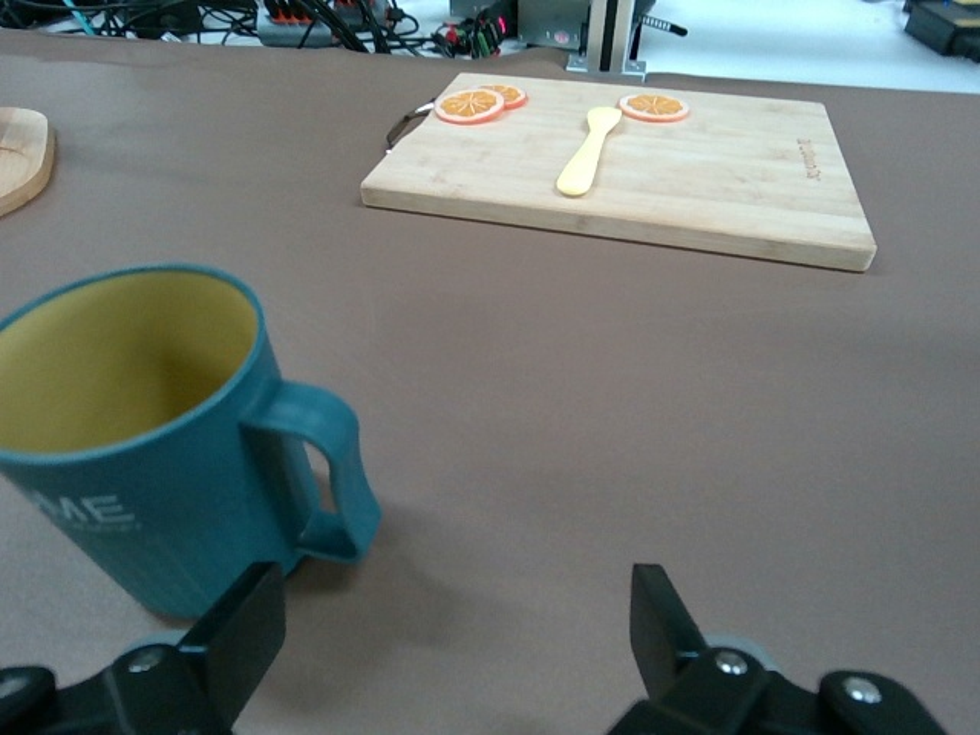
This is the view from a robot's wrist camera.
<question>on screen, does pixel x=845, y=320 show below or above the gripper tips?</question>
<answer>Above</answer>
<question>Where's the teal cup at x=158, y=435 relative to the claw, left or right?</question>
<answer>Left</answer>
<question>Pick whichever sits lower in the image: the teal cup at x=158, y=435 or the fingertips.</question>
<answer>The fingertips</answer>
